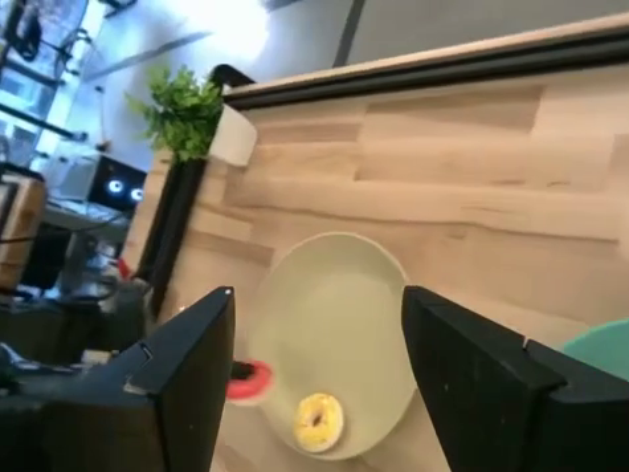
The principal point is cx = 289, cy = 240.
<question>Measured from the gripper fingertips, where does the donut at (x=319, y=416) sit? Use mm and the camera axes x right, y down, z forward, and give x, y, z.</question>
<answer>(21, 142, 276)</answer>
